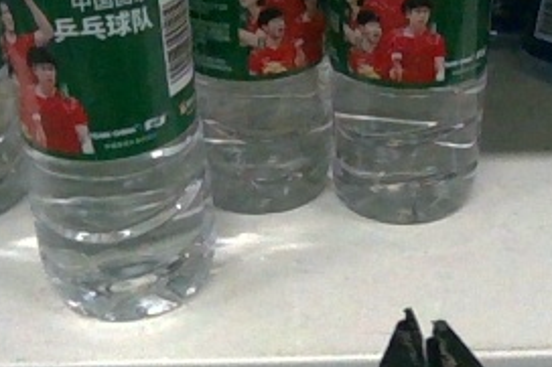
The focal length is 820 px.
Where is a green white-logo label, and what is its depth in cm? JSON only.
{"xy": [96, 51], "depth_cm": 22.9}
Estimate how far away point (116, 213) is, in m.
0.257
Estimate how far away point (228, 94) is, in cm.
31.0
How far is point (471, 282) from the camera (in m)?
0.299
